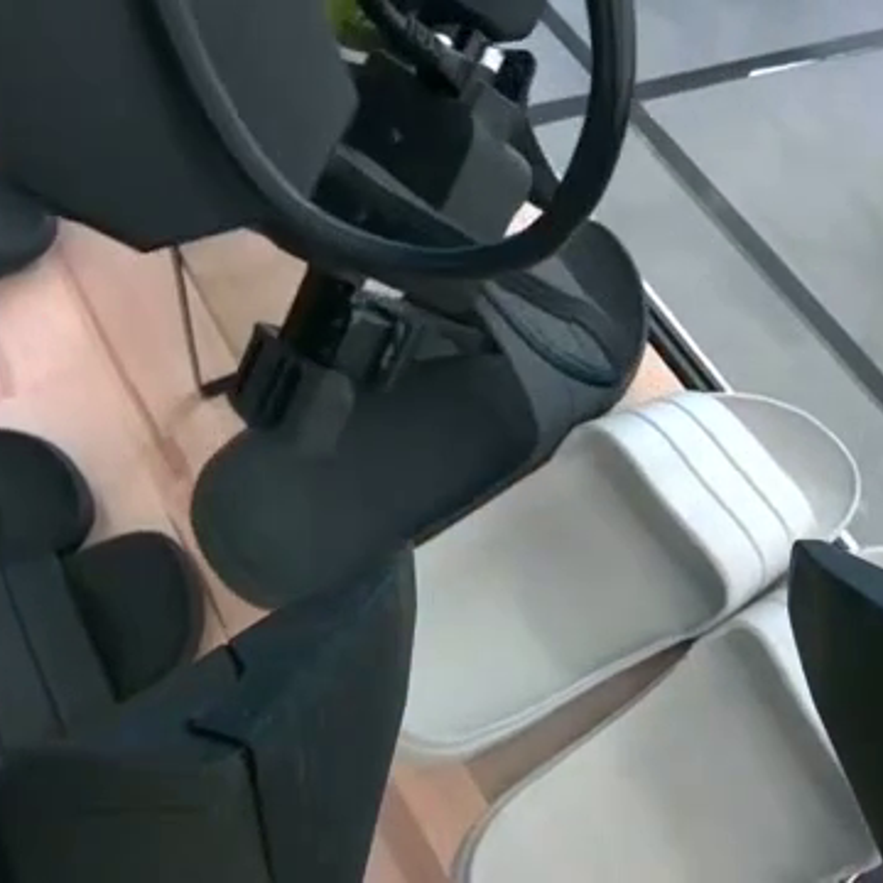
Ignoring sideways offset, the grey slides at pixel x=602, y=540 are ahead of the fingertips along the gripper's axis by 21.1 centimeters.
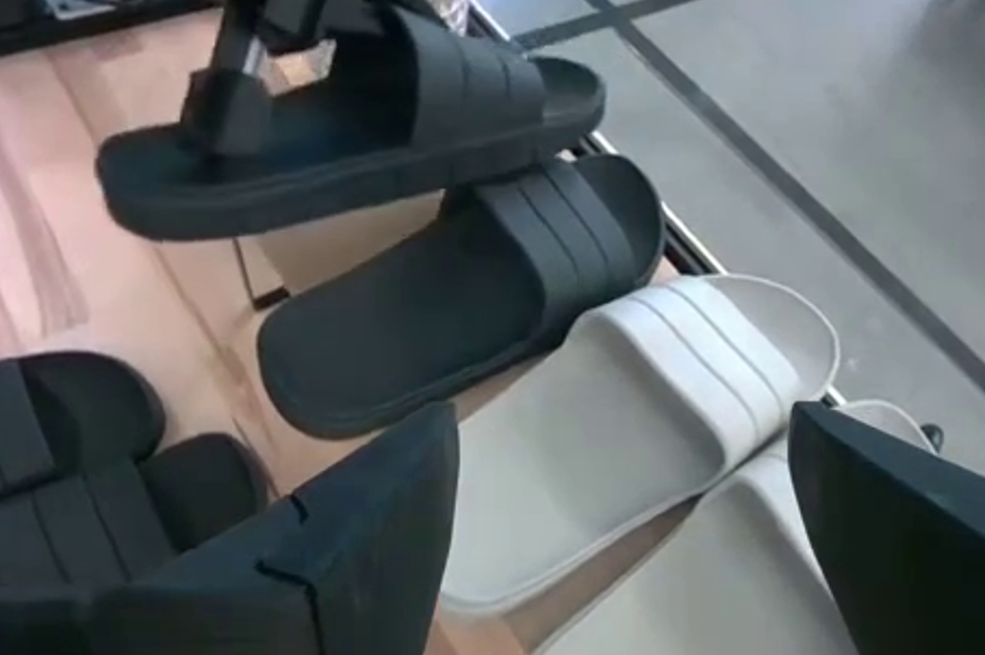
Ignoring sideways offset, the matte black slide at pixel x=354, y=120 is ahead of the fingertips along the gripper's axis by 22.5 centimeters.
